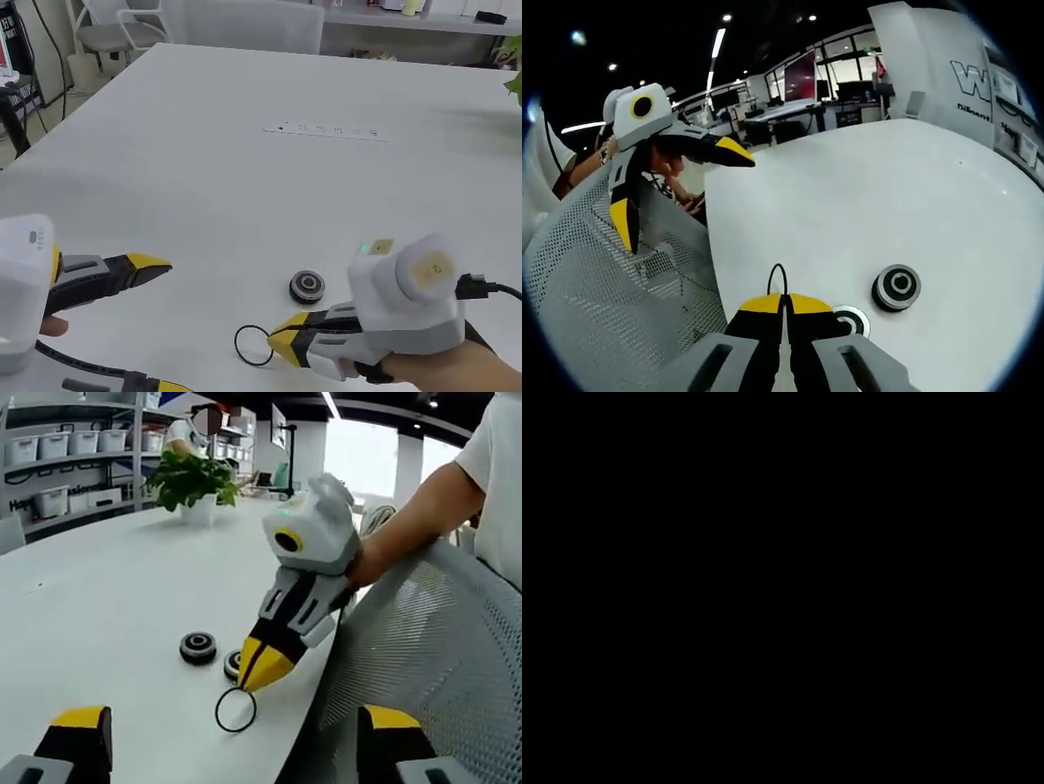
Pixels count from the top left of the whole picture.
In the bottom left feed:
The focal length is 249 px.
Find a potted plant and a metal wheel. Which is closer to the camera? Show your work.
Potted plant: pixel (188, 486), depth ~ 82.6 cm
Metal wheel: pixel (199, 647), depth ~ 28.0 cm
Comparison: 28.0 < 82.6
Closer to the camera: metal wheel
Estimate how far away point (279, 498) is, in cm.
216.1
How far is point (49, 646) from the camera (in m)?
0.269
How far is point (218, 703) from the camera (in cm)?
22.4
